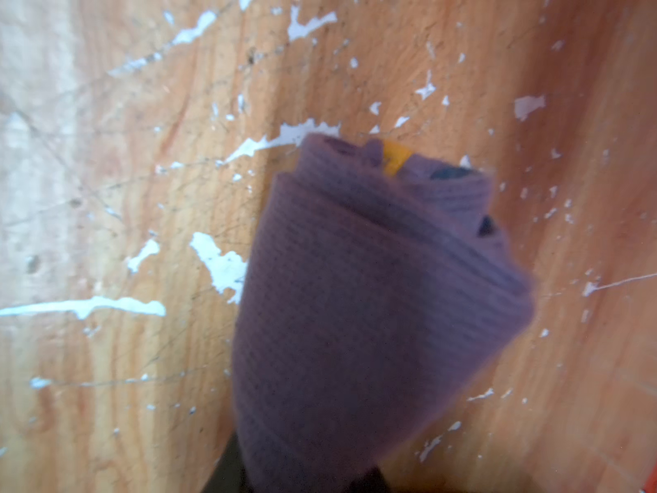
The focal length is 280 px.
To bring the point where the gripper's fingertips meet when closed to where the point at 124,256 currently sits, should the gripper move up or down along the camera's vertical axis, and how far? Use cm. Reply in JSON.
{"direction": "up", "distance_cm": 4.5}

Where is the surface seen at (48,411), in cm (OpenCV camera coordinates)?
(-8.3, 4.6, 7.3)

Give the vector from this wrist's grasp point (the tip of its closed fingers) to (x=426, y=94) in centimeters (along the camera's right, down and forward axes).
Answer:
(4.7, -9.9, 0.7)

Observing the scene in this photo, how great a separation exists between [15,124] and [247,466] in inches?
3.51

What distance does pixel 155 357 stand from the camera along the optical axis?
84 millimetres

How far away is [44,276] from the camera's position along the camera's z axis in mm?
64

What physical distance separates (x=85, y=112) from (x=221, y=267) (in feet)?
0.169

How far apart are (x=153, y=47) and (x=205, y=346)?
0.083 meters

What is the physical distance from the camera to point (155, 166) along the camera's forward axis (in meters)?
0.070

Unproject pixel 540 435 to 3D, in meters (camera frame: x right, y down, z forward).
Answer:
(0.162, 0.137, 0.241)

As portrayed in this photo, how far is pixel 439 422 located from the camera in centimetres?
17.1

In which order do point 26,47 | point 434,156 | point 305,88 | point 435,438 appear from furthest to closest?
point 435,438
point 434,156
point 305,88
point 26,47

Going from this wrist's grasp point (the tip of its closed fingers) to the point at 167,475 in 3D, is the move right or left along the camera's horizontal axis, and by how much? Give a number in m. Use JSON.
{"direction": "left", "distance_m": 0.047}

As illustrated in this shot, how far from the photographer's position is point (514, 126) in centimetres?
12.8

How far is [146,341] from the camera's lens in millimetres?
81

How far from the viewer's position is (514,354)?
187mm

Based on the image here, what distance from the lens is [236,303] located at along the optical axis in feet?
0.301

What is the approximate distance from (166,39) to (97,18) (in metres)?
0.015

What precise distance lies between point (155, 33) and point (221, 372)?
0.098 metres

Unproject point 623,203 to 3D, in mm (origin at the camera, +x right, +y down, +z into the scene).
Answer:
(178, -25, 192)

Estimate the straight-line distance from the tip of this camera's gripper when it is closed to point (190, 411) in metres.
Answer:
0.038

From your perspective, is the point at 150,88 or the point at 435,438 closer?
the point at 150,88

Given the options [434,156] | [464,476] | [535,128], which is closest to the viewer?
[434,156]

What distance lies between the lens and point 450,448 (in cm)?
18.4

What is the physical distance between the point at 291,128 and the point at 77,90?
0.180ft

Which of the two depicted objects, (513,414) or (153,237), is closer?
(153,237)

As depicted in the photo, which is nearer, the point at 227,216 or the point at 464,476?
the point at 227,216
